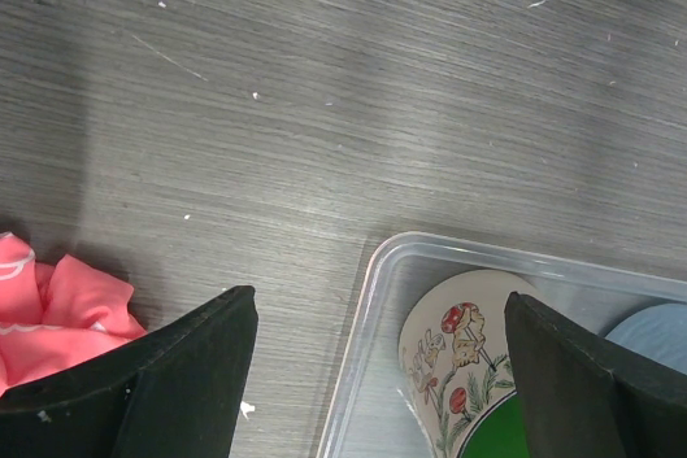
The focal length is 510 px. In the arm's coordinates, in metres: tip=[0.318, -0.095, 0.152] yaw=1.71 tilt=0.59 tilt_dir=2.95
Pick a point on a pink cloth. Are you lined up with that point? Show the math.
Pink cloth: at (44, 319)
Where the gripper would land: (328, 192)
Gap right in the image ≈ -0.140 m
Gap up in the image ≈ -0.052 m
Image right, in the arm's axes = (cos(yaw), sin(yaw)) = (cos(1.71), sin(1.71)) = (-0.139, 0.990)
Image up, in the arm's axes = (-sin(yaw), cos(yaw)) = (-0.990, -0.139)
Move = gap right × image right + gap up × image up = -0.140 × (-0.139, 0.990) + (-0.052) × (-0.990, -0.139) = (0.071, -0.131) m
Target = tip + move = (0.318, -0.095) + (0.071, -0.131) = (0.389, -0.226) m
Length of the move = √(0.071² + (-0.131)²) = 0.149 m
Lined up (within 0.02 m)? 0.149 ≥ 0.02, so no
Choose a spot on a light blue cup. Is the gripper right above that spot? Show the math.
Light blue cup: at (674, 335)
Where the gripper would land: (328, 192)
Gap right in the image ≈ 0.211 m
Gap up in the image ≈ -0.091 m
Image right, in the arm's axes = (cos(yaw), sin(yaw)) = (cos(1.71), sin(1.71)) = (-0.139, 0.990)
Image up, in the arm's axes = (-sin(yaw), cos(yaw)) = (-0.990, -0.139)
Move = gap right × image right + gap up × image up = 0.211 × (-0.139, 0.990) + (-0.091) × (-0.990, -0.139) = (0.061, 0.222) m
Target = tip + move = (0.318, -0.095) + (0.061, 0.222) = (0.379, 0.127) m
Length of the move = √(0.061² + 0.222²) = 0.230 m
Lined up (within 0.02 m)? 0.230 ≥ 0.02, so no
